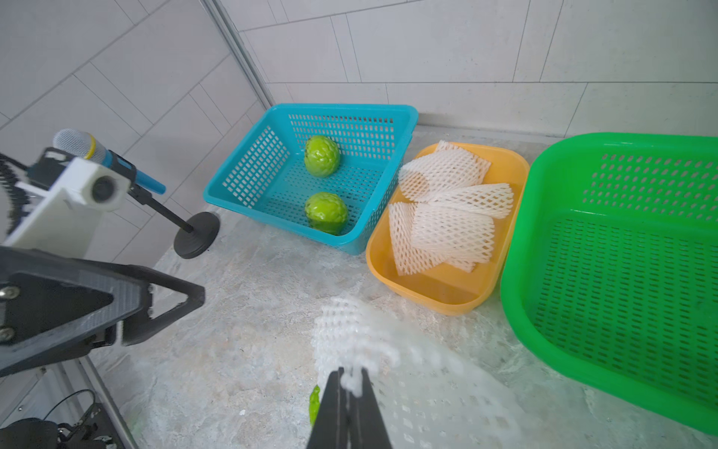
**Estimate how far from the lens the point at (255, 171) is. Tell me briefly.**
The z-distance from the camera to the point at (255, 171) is 55.6 centimetres.

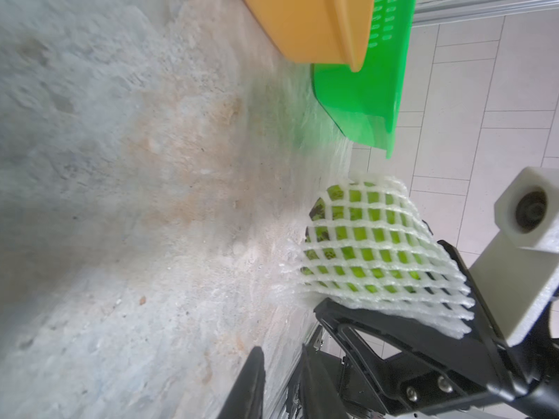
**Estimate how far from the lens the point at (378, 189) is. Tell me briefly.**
The z-distance from the camera to the point at (378, 189) is 12.5 centimetres.

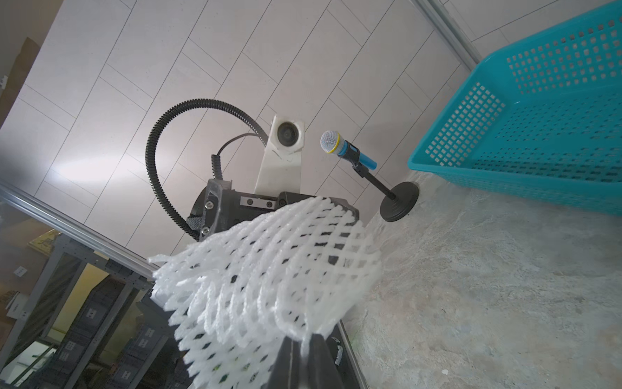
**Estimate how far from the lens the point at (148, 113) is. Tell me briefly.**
The z-distance from the camera to the point at (148, 113) is 64.7 centimetres.

